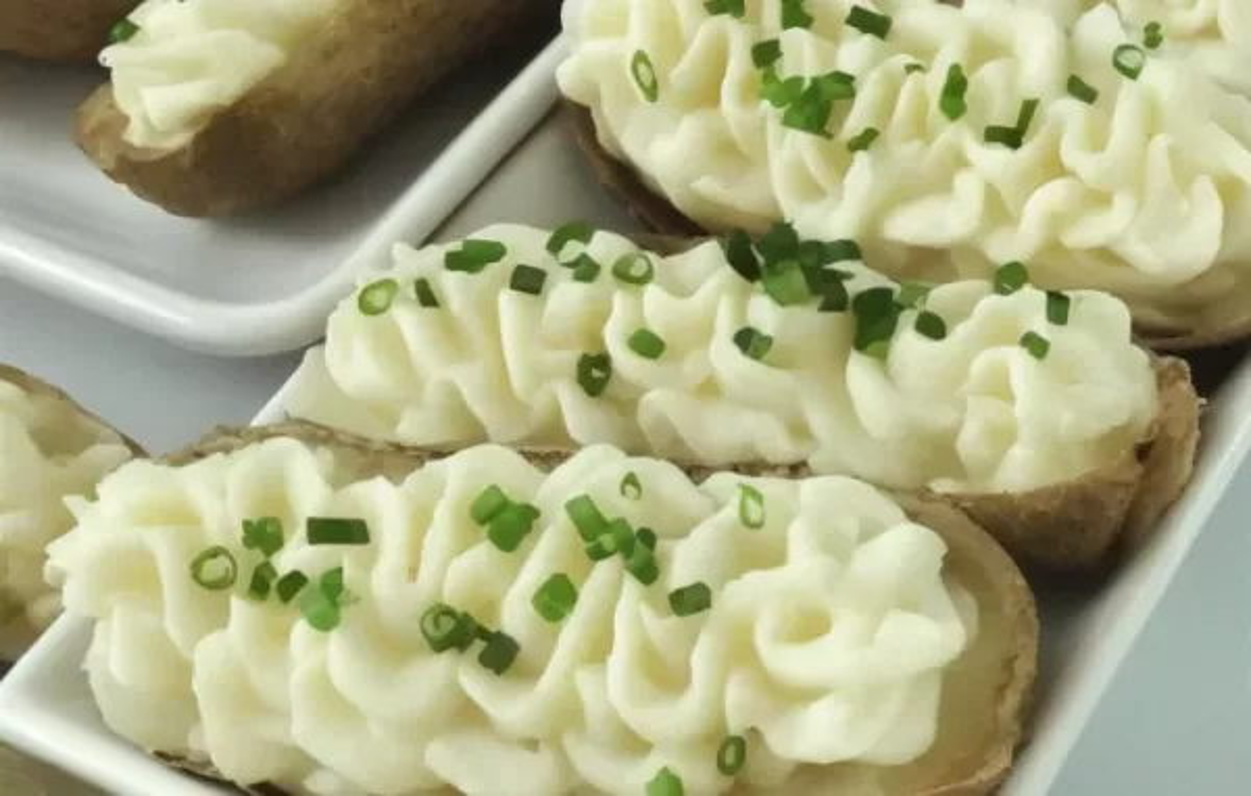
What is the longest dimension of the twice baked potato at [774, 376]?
4.5 inches
